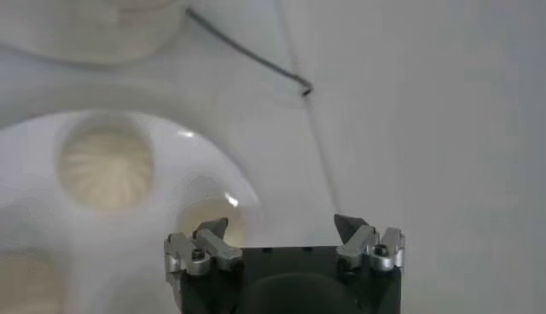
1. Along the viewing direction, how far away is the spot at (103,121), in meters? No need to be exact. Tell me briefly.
The distance between the lens and the spot at (103,121) is 0.28 m.
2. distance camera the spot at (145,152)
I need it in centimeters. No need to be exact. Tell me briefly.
Relative to the camera, the spot at (145,152) sits at a depth of 30 cm.
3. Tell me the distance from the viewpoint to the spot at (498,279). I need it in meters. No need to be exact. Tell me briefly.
The camera is separated from the spot at (498,279) by 0.31 m.
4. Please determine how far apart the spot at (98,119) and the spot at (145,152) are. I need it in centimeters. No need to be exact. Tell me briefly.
The distance from the spot at (98,119) to the spot at (145,152) is 5 cm.
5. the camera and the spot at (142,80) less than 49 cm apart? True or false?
true
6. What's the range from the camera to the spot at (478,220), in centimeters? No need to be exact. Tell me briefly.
In this image, the depth of the spot at (478,220) is roughly 32 cm.
